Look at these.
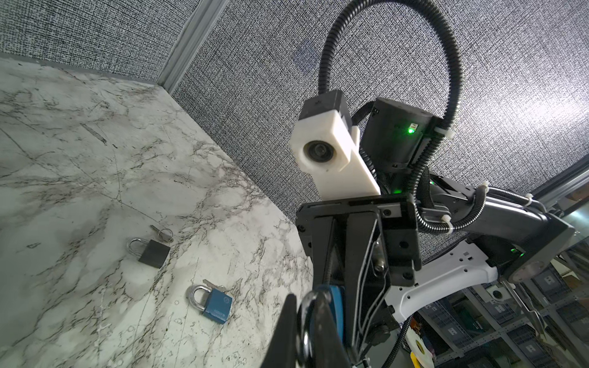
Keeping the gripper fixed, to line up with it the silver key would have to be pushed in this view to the right.
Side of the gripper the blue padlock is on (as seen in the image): left
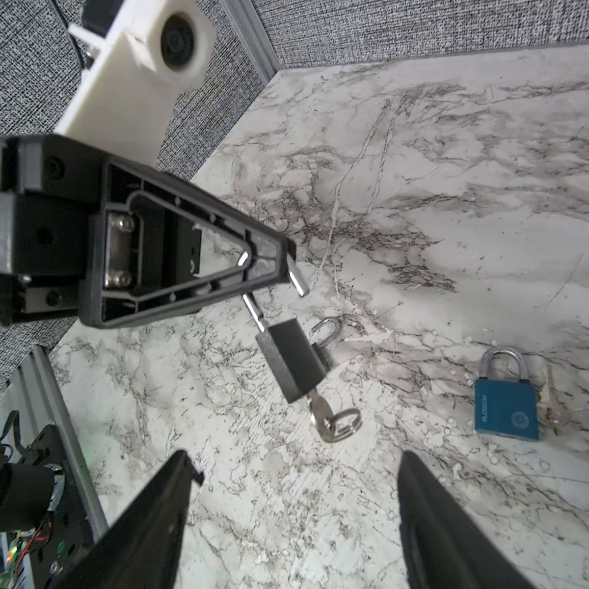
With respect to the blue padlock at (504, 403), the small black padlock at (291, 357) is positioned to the left in the frame.
